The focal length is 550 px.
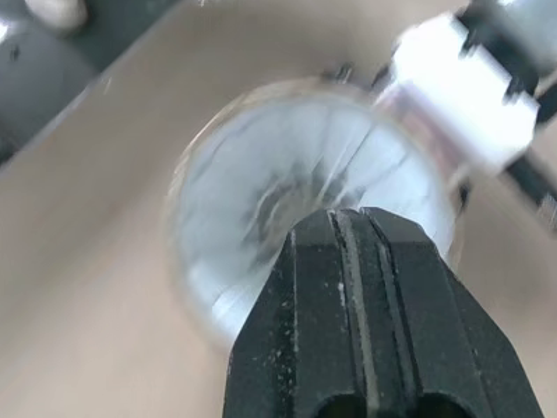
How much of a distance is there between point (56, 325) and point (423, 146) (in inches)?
7.24

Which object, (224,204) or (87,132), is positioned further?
(87,132)

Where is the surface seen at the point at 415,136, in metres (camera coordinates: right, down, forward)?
(0.037, -0.019, 0.145)

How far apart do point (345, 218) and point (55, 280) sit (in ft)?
0.683

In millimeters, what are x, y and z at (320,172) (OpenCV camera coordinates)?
(11, -10, 147)

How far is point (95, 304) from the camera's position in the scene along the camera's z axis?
0.835 feet

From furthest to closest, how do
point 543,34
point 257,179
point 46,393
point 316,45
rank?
1. point 316,45
2. point 46,393
3. point 543,34
4. point 257,179

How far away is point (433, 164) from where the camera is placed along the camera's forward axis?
0.146 meters

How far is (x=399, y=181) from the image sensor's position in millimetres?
146

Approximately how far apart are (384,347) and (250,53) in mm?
273

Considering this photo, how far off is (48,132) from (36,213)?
0.044 m

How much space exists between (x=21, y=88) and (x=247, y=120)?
29.5 cm

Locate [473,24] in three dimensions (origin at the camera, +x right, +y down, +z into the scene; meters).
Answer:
(0.071, -0.067, 0.192)

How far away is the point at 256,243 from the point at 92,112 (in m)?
0.176

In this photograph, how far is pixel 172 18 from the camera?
31.3 cm

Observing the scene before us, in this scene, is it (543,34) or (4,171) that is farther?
(4,171)

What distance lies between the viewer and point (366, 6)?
33.9cm

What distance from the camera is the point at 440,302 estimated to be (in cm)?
6.6

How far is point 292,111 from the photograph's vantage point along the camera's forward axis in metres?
0.143

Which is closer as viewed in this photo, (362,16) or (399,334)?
(399,334)

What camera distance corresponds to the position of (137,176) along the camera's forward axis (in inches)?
10.92

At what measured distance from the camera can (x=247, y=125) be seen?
0.142 metres

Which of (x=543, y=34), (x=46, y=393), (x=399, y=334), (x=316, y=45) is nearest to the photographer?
(x=399, y=334)
